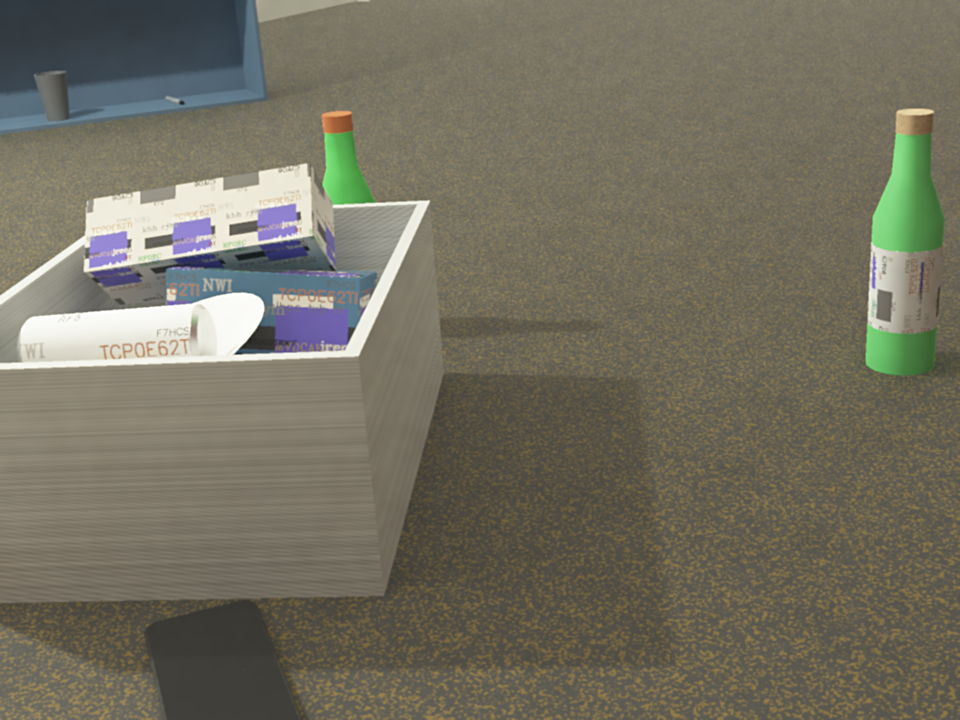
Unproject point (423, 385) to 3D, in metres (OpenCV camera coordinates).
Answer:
(-0.048, 0.022, 1.032)

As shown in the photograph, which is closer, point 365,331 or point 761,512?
point 365,331

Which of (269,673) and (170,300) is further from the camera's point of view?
(170,300)

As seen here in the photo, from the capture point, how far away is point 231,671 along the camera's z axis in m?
0.723

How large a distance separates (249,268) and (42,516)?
0.311m

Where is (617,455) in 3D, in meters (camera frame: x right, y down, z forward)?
(0.111, 0.077, 0.981)

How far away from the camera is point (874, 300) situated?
1.094 m

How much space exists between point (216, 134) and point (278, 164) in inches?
16.02

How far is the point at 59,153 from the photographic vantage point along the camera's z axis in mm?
2449

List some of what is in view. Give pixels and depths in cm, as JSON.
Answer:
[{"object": "can", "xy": [119, 335], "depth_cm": 86.8}, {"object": "bottle", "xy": [906, 256], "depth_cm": 105.8}]

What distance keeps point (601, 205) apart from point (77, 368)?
3.628 ft

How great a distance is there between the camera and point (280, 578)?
2.646ft

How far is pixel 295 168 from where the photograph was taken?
1021 millimetres

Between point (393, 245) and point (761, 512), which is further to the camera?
point (393, 245)

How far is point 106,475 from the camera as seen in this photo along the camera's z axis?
2.585 ft

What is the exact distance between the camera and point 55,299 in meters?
0.991

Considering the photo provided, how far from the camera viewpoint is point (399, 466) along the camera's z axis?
88.9 centimetres

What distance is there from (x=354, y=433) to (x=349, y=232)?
397 mm
